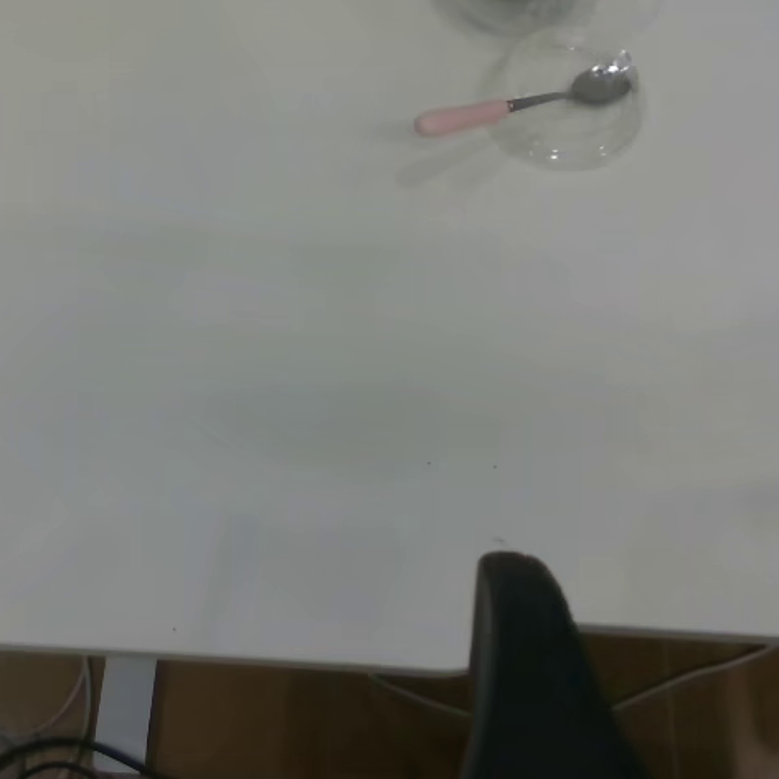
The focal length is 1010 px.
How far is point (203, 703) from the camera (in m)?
1.024
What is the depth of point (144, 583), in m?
0.461
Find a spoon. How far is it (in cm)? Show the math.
Pixel: (609, 81)
Opposite edges: (425, 135), (634, 73)
Span in the image = √((634 - 425)² + (135 - 73)²) = 218 px
True span ≈ 12.6 cm
Depth = focal length × true span / span in the image = 1010 × 12.6 / 218 = 58.4 cm
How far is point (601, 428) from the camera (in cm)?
49.3
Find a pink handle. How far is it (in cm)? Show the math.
Pixel: (448, 119)
Opposite edges: (414, 127), (509, 111)
Span in the image = √((509 - 414)² + (127 - 111)²) = 96 px
True span ≈ 5.4 cm
Depth = focal length × true span / span in the image = 1010 × 5.4 / 96 = 56.8 cm
